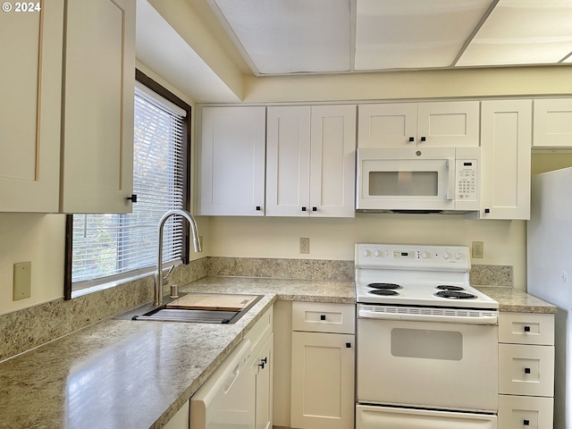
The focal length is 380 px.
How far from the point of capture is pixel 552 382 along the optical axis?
81.7 inches

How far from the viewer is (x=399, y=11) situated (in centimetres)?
169

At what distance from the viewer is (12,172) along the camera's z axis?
0.83 metres

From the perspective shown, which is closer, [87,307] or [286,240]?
[87,307]

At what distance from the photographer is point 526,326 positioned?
2107 mm

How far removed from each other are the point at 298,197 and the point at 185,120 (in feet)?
3.00

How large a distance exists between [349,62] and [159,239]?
1.52m

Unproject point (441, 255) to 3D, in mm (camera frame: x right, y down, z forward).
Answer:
(1054, 276, 2584)

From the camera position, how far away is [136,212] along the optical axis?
6.46 feet

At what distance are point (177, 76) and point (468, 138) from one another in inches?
71.7

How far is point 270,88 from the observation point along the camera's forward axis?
2602 millimetres

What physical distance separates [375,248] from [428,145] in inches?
30.3

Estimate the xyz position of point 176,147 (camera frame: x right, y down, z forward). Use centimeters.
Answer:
(-71, -44, 246)

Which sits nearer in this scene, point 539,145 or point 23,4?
point 23,4

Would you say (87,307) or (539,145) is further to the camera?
(539,145)

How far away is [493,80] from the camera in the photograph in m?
2.41

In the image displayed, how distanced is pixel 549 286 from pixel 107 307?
7.97 feet

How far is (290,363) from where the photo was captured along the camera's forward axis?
7.54ft

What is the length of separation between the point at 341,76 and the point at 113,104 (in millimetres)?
1727

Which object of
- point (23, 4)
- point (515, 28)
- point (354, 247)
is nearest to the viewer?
point (23, 4)

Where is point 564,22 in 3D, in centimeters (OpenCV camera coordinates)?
(128, -88, 174)

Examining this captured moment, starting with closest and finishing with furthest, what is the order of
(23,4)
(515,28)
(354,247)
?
1. (23,4)
2. (515,28)
3. (354,247)

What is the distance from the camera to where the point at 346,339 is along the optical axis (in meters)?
2.24
